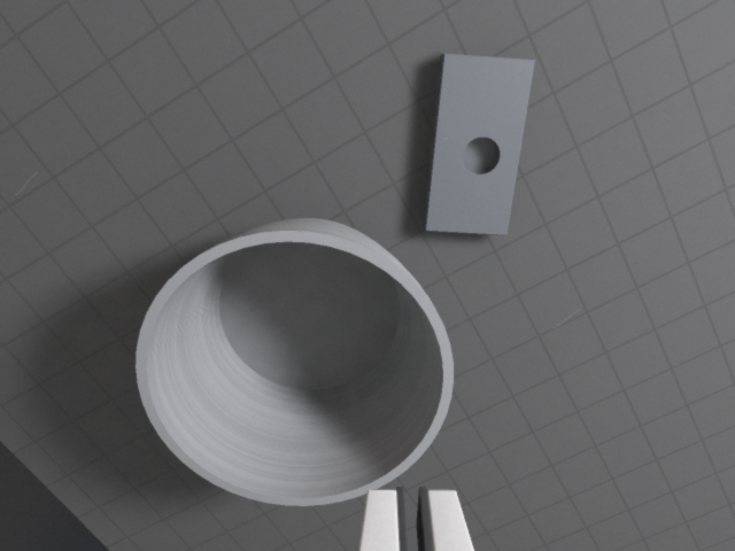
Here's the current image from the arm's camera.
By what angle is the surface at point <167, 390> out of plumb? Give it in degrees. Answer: 8°
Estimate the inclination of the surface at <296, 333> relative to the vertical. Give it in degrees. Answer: 90°
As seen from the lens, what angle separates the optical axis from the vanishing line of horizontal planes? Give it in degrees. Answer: 69°
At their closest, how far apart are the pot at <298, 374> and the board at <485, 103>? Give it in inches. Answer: 0.9 inches
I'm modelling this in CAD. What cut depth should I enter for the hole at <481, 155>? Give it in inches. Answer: 0.3 inches
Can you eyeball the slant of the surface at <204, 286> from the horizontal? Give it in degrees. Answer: 77°
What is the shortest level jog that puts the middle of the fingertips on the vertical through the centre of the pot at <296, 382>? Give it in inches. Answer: 2.1 inches
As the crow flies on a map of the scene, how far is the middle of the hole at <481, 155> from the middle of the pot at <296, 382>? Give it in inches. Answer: 5.0 inches
